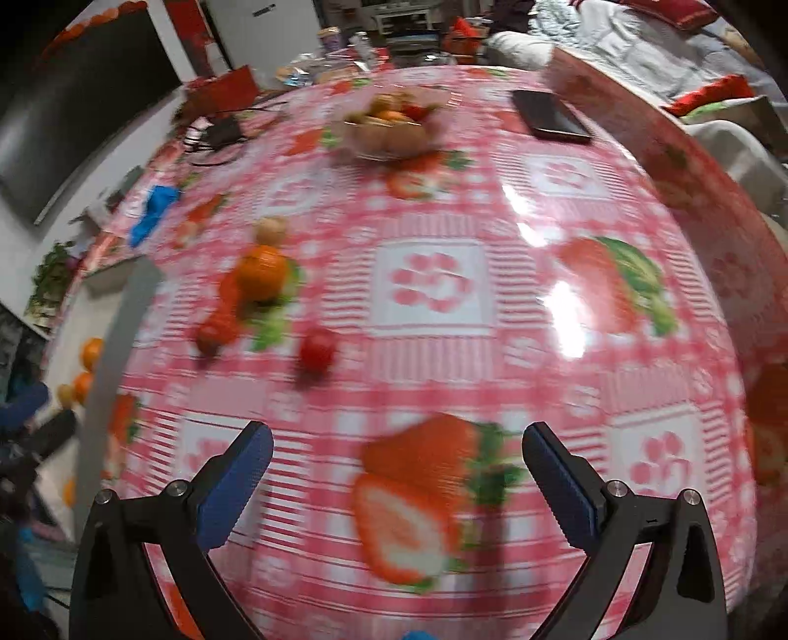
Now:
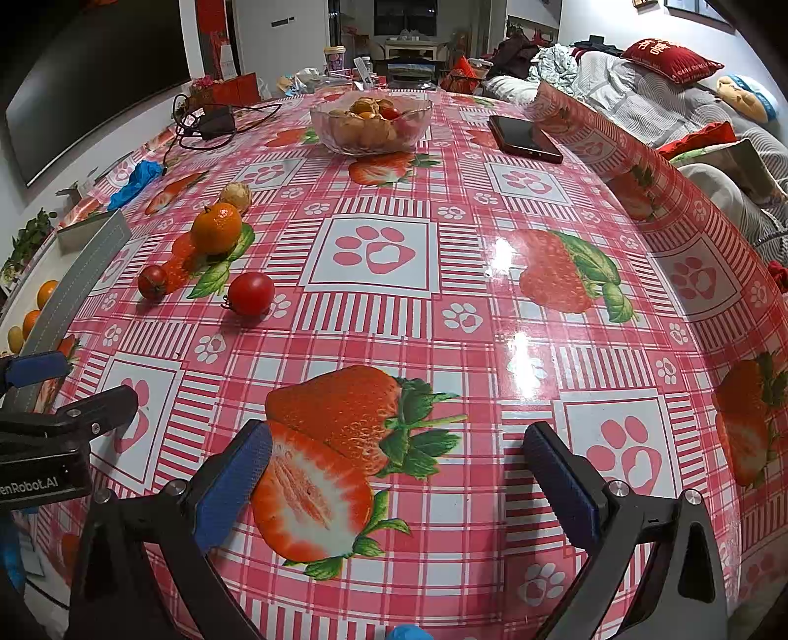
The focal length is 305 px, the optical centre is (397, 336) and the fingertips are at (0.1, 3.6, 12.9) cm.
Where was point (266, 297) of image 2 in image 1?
[337, 354]
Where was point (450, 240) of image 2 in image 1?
[501, 263]
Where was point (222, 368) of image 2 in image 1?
[306, 425]
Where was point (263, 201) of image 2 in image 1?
[300, 228]
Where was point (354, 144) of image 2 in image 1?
[381, 150]
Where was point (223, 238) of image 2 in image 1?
[272, 284]
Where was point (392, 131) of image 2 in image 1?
[421, 134]
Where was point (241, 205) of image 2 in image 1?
[279, 240]
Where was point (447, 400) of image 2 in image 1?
[515, 437]
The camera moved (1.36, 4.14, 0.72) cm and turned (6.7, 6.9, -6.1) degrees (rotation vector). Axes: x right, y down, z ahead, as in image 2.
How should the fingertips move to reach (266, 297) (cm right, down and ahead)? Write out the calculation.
Same point in image 1: (337, 354)
Lens distortion: small
Without the rotation = (337, 354) rotated by (-6.7, -6.9, 6.1) degrees = (293, 383)
Parallax in y = 383 - 297 = 86 px
Pixels from centre = 383 - 336 = 47 px
Depth = (focal length * move down - pixels from centre * move ahead) / parallax = (305 * 4.14 - 47 * 0.72) / 86 = (1262.7 - 33.84) / 86 = 1228.86 / 86 = 14.3 cm
Right of the camera ≈ -6.6 cm
Down from the camera ≈ -2.0 cm
From the fingertips = (right, down, depth) - fingertips = (-6.6, -2.0, 14.3) - (0.1, 3.6, 12.9) = (-6.7, -5.6, 1.4) cm
If I closed now, would that point be between the fingertips? no
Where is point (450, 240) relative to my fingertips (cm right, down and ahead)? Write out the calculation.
Same point in image 1: (501, 263)
Lens distortion: small
Without the rotation = (501, 263) rotated by (-6.7, -6.9, 6.1) degrees = (465, 310)
Parallax in y = 310 - 240 = 70 px
Pixels from centre = 310 - 336 = -26 px
Depth = (focal length * move down - pixels from centre * move ahead) / parallax = (305 * 4.14 - (-26) * 0.72) / 70 = (1262.7 - (-18.72)) / 70 = 1281.42 / 70 = 18.3 cm
Right of the camera ≈ 3.3 cm
Down from the camera ≈ -6.1 cm
From the fingertips = (right, down, depth) - fingertips = (3.3, -6.1, 18.3) - (0.1, 3.6, 12.9) = (3.2, -9.7, 5.4) cm
If I closed now, would that point be between the fingertips? no
